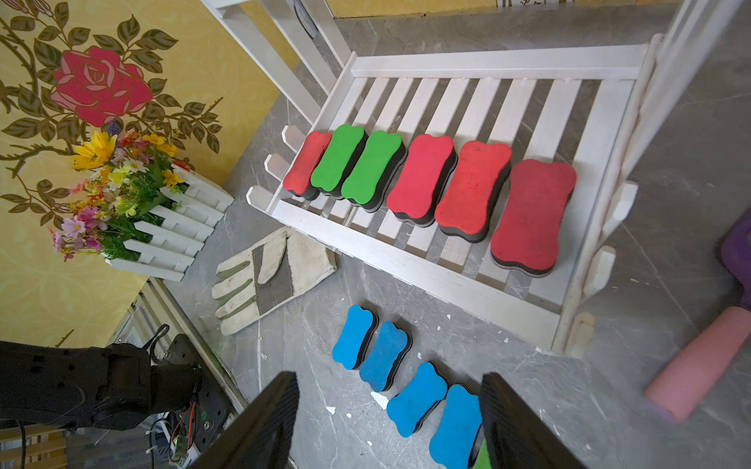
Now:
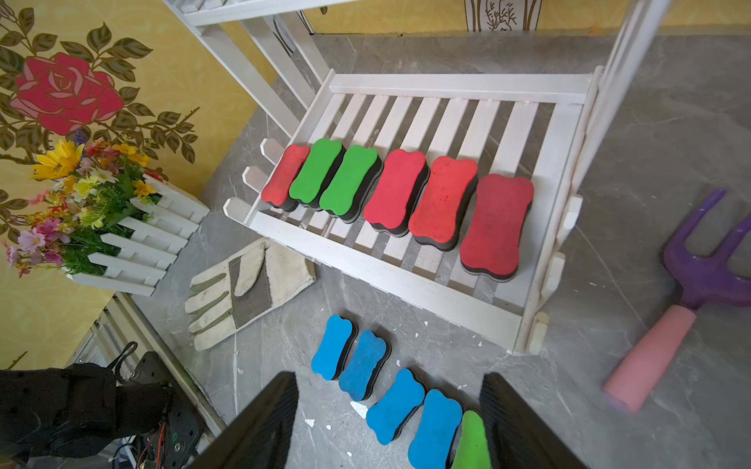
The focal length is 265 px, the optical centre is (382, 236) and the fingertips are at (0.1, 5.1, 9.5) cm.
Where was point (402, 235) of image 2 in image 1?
[427, 225]
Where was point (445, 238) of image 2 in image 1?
[475, 229]
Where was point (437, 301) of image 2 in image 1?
[464, 295]
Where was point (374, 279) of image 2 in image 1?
[398, 271]
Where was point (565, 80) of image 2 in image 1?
[613, 52]
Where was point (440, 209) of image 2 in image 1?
[470, 197]
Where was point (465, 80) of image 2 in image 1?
[497, 57]
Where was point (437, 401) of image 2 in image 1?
[460, 396]
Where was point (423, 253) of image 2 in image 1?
[449, 244]
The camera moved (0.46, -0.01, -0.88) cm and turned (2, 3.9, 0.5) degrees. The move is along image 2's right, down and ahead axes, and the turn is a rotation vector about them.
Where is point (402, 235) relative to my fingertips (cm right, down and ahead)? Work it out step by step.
Match in image 1: (427, 225)
Lens distortion: small
Without the rotation = (427, 225) rotated by (-2, -3.9, -0.5) degrees = (409, 234)
Shift in x = 409 - 402 = 7 px, too small to triangulate
Estimated depth: about 22.9 cm
Right of the camera = (x - centre x) * depth / focal length = (402 - 382) * 22.9 / 265 = 1.7 cm
Down from the camera = (y - centre y) * depth / focal length = (235 - 236) * 22.9 / 265 = -0.1 cm
Offset = (right, down, depth) - fingertips = (1.7, -0.1, 22.9) - (0.1, 5.1, 9.5) = (1.6, -5.2, 13.4) cm
If I closed now, would that point be between the fingertips? no
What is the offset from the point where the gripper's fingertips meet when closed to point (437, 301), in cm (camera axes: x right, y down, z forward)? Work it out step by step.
Match in image 1: (464, 295)
Lens distortion: small
Without the rotation = (464, 295) rotated by (-2, -3.9, -0.5) degrees = (446, 303)
Shift in x = 446 - 437 = 9 px, too small to triangulate
Estimated depth: about 19.1 cm
Right of the camera: about 3.9 cm
Down from the camera: about 4.4 cm
Offset = (right, down, depth) - fingertips = (3.9, 4.4, 19.1) - (0.1, 5.1, 9.5) = (3.8, -0.7, 9.6) cm
If I closed now, would that point be between the fingertips? no
